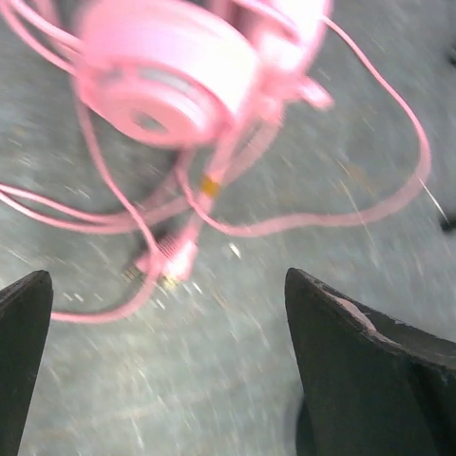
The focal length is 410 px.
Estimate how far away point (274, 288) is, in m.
0.340
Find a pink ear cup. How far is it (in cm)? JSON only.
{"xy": [167, 66], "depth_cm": 19.5}
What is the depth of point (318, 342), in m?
0.115
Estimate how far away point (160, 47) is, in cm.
19.3
